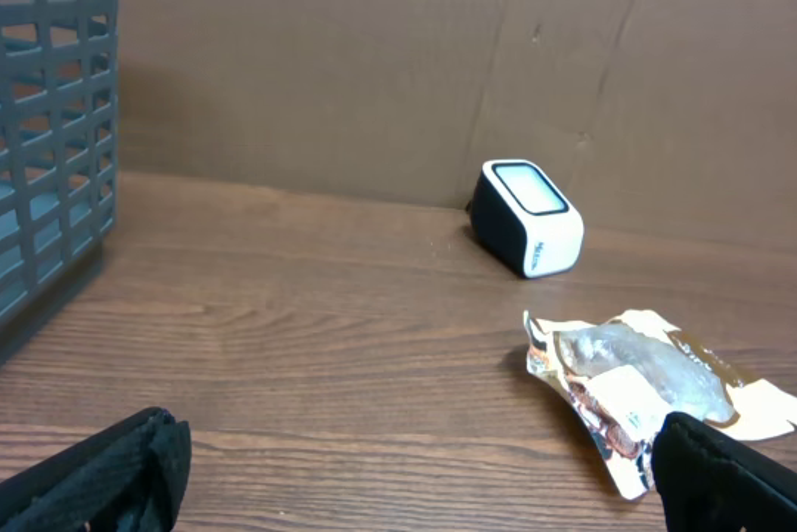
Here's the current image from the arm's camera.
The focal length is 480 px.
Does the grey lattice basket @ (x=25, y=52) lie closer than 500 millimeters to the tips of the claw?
yes
